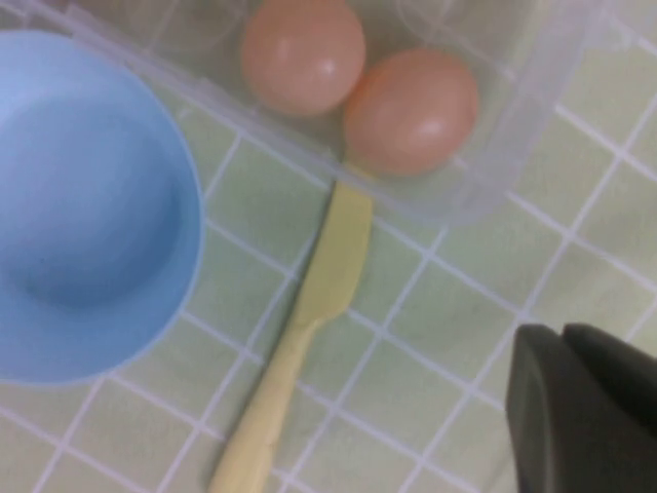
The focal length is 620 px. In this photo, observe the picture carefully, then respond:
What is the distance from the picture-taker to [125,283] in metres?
0.276

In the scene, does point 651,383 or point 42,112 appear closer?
point 651,383

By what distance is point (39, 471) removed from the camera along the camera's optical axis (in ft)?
0.956

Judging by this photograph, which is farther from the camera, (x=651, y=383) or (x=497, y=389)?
(x=497, y=389)

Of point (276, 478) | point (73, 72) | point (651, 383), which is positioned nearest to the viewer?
point (651, 383)

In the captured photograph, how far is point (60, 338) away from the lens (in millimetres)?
259

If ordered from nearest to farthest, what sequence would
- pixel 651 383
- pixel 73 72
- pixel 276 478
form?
pixel 651 383, pixel 73 72, pixel 276 478

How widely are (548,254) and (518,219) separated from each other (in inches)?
0.82

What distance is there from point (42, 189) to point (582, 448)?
0.256 m

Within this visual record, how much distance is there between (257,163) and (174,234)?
4.8 centimetres

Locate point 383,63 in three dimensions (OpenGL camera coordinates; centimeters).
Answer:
(2.4, 7.3, -23.8)

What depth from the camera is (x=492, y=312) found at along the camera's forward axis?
28.1 cm

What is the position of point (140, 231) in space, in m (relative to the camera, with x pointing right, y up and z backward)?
(-0.079, 0.010, -0.275)

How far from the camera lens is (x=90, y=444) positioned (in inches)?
11.40

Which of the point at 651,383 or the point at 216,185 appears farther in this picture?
the point at 216,185

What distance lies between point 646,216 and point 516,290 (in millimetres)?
64

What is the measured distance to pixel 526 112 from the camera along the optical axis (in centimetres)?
27.1

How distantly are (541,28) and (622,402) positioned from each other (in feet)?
0.715

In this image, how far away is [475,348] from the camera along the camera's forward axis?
283mm

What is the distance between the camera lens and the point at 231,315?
0.925ft

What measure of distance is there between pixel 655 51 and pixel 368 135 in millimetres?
136

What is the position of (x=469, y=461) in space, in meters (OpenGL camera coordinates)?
(0.069, -0.097, -0.291)

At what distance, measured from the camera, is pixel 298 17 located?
22.4 cm
